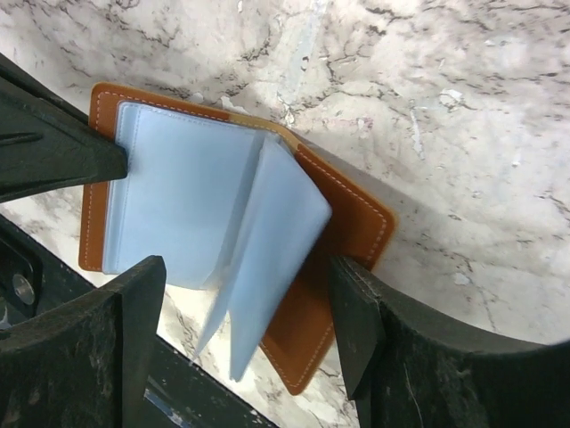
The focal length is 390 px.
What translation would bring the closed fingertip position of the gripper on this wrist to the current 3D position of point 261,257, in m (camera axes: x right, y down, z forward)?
(0.004, -0.001, 0.018)

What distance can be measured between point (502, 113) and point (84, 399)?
155mm

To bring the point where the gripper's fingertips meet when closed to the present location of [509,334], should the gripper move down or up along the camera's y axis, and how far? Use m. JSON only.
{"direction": "down", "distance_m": 0.031}

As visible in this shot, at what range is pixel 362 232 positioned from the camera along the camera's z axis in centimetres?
15.4

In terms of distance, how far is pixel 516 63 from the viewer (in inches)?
5.33

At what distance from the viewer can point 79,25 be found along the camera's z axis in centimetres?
21.8

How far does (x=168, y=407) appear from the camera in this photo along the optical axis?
0.30 m

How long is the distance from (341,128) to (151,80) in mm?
110

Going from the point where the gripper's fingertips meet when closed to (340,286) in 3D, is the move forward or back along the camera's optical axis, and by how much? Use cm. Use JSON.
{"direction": "back", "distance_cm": 1.9}

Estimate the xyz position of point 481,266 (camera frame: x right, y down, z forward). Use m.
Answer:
(0.080, 0.021, 0.161)

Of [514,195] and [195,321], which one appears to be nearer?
[514,195]

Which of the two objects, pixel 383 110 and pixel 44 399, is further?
pixel 383 110

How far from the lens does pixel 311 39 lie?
0.16 metres

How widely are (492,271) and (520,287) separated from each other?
0.01 m

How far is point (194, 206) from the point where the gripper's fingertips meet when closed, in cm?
5.2

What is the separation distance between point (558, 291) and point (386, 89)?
0.10 metres

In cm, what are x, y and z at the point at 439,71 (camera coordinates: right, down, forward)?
(5.7, -5.3, 14.6)

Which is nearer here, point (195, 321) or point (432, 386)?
point (432, 386)

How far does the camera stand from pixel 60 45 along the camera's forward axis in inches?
9.06

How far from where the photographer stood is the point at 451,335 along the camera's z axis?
7.4 centimetres

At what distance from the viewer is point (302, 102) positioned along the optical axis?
17.3 cm

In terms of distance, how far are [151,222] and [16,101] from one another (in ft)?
0.25

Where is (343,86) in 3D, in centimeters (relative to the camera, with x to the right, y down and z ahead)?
(2.4, -5.3, 16.3)

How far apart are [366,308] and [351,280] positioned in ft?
0.06

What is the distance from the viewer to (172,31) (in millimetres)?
192

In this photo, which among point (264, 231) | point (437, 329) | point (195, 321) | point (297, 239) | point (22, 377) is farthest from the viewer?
point (195, 321)

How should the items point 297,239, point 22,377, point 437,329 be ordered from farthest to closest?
point 297,239 → point 437,329 → point 22,377
